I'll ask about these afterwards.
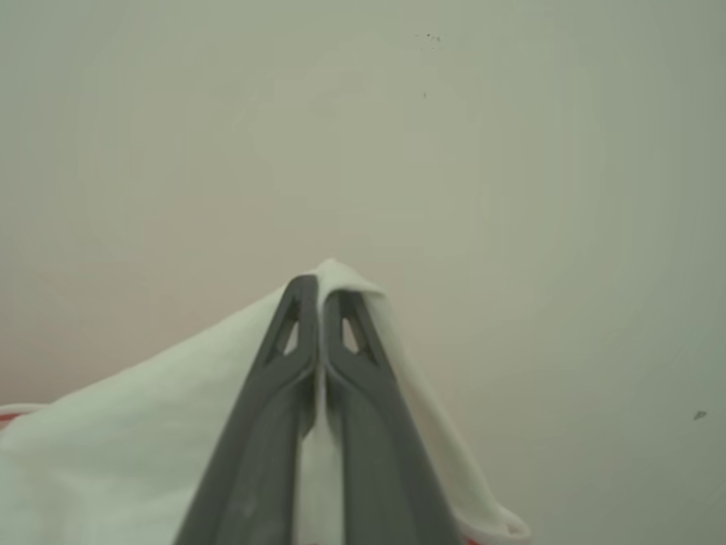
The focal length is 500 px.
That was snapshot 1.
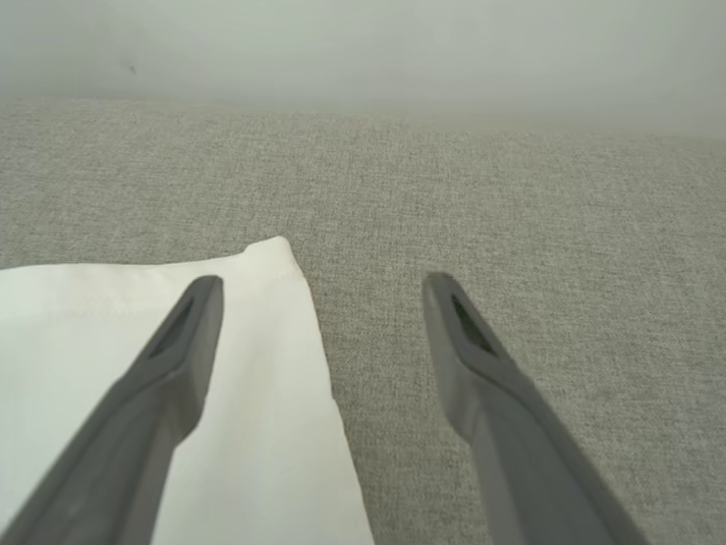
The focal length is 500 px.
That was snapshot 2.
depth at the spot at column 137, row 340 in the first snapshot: 281 mm
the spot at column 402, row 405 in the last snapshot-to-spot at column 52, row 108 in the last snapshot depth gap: 74 mm
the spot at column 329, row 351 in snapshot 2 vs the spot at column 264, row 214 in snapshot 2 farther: The spot at column 264, row 214 in snapshot 2
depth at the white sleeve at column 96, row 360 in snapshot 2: 141 mm
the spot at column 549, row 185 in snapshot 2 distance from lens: 175 mm
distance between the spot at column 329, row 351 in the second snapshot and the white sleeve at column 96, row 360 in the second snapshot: 69 mm
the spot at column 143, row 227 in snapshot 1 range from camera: 265 mm
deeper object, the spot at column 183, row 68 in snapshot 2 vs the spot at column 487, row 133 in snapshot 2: The spot at column 183, row 68 in snapshot 2
